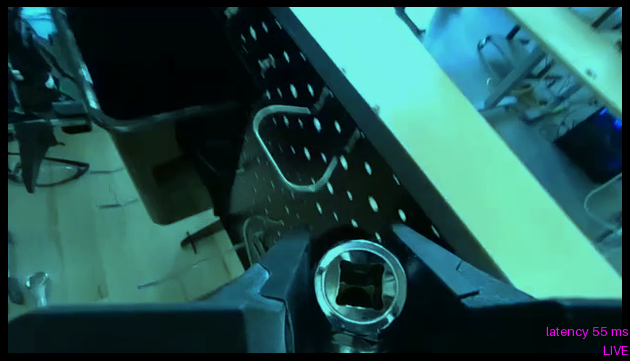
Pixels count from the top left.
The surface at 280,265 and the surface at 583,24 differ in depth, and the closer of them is the surface at 280,265.
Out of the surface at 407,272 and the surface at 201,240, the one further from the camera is the surface at 201,240.
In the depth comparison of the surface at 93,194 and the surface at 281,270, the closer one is the surface at 281,270.
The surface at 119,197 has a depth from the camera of 51 centimetres.
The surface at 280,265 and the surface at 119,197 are 53 centimetres apart.
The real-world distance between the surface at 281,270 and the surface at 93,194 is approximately 55 centimetres.
